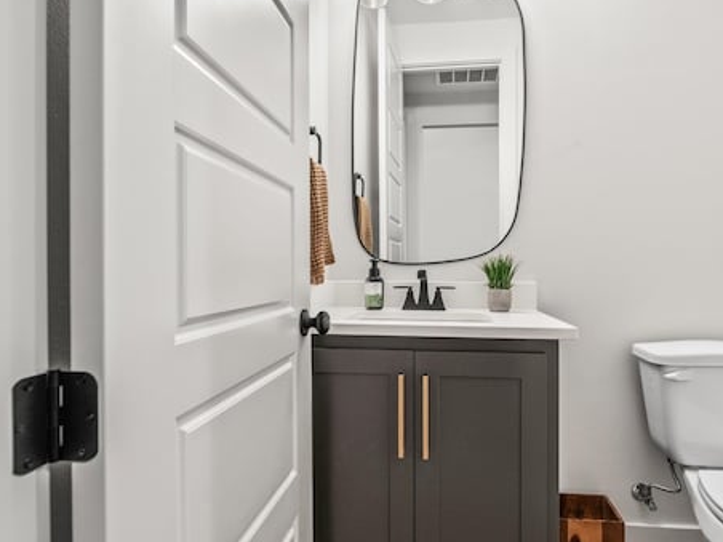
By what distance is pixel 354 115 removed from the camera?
6.75 ft

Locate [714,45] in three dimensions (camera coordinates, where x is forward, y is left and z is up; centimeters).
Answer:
(181, -126, 81)

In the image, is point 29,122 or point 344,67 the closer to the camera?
point 29,122

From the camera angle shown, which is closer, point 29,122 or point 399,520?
point 29,122

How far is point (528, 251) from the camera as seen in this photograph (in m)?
1.92

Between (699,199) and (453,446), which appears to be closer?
(453,446)

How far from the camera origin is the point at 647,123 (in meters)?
1.85

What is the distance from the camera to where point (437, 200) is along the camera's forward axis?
1968mm

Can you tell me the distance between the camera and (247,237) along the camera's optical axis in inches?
35.2

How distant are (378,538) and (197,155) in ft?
3.77

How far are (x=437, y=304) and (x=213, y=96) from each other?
50.0 inches

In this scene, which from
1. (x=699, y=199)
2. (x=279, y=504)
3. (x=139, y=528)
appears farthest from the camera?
(x=699, y=199)

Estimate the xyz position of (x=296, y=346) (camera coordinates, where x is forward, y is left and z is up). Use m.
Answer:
(1.15, 0.14, -0.17)

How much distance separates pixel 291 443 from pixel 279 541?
0.19 metres

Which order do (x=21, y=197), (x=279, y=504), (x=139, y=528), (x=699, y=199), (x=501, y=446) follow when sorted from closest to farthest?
(x=21, y=197)
(x=139, y=528)
(x=279, y=504)
(x=501, y=446)
(x=699, y=199)

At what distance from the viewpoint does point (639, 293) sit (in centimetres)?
183

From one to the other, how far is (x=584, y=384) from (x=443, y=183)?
912 millimetres

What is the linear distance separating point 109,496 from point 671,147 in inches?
78.9

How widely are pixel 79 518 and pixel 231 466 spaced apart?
31 cm

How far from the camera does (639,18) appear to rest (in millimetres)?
1854

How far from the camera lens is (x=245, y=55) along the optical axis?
34.8 inches

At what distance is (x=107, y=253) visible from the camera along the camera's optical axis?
20.8 inches

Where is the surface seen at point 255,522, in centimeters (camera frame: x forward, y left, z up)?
(90, 18, -43)
